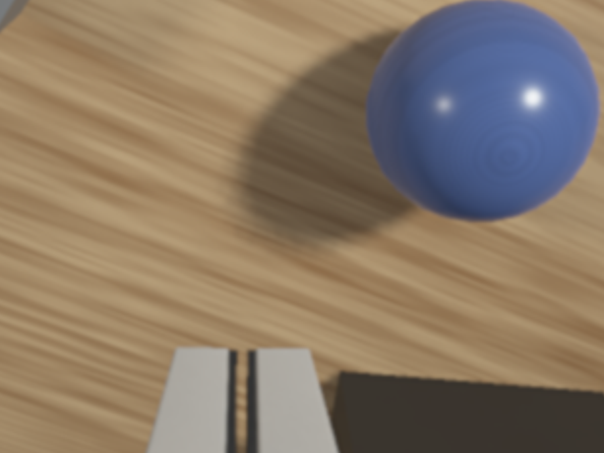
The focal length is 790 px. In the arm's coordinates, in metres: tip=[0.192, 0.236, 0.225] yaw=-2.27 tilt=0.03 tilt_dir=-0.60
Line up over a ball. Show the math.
Ball: pixel (483, 111)
Where the gripper would land: (245, 35)
Error right in the picture ≈ 0.052 m
Error up in the picture ≈ -0.003 m
Picture right, in the arm's axes = (cos(yaw), sin(yaw)) = (cos(-2.27), sin(-2.27)) = (-0.644, -0.765)
Picture up, in the arm's axes = (-sin(yaw), cos(yaw)) = (0.765, -0.644)
Move = error right × picture right + error up × picture up = 0.052 × (-0.644, -0.765) + (-0.003) × (0.765, -0.644) = (-0.036, -0.038) m
New position = tip + move = (0.192, 0.236) + (-0.036, -0.038) = (0.156, 0.198) m
Distance to move = √((-0.036)² + (-0.038)²) = 0.052 m
Lined up already (within 0.02 m)? 0.052 ≥ 0.02, so no
